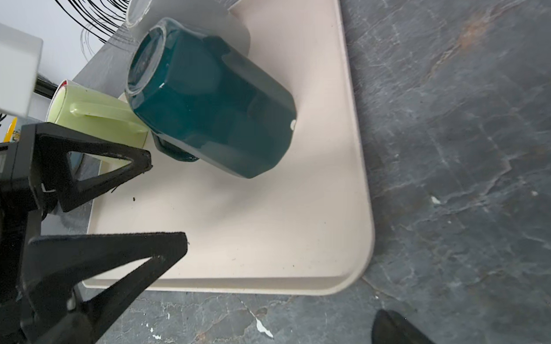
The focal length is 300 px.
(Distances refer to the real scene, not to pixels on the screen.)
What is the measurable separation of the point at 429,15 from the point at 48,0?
74.6cm

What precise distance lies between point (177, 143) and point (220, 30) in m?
0.128

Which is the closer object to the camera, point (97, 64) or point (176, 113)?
point (176, 113)

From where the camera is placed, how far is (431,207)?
0.173 metres

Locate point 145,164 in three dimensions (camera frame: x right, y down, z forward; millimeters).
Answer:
(-107, -5, 227)

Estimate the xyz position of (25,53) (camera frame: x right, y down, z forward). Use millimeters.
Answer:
(-101, -45, 103)

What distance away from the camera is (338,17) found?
225 mm

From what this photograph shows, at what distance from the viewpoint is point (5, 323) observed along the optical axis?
0.123m

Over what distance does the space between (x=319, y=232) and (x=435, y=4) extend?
0.155 metres

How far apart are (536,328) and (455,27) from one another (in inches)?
5.84

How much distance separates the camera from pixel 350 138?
0.675 ft

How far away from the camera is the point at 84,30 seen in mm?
637

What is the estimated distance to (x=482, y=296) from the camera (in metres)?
0.153

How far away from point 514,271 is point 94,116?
378 millimetres

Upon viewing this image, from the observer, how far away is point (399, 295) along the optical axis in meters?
0.170

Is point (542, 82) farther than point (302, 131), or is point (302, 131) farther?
point (302, 131)

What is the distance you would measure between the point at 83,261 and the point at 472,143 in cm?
19.9

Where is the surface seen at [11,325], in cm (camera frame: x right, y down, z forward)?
(-12.6, 6.9, 12.5)

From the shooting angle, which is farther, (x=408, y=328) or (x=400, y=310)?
(x=400, y=310)

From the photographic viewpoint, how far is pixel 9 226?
14.3 cm

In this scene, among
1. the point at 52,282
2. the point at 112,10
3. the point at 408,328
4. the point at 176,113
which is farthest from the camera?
the point at 112,10

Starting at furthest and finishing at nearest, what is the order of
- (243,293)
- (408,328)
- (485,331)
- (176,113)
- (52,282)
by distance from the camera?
1. (243,293)
2. (176,113)
3. (485,331)
4. (52,282)
5. (408,328)

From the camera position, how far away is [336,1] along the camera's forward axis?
23.2 centimetres
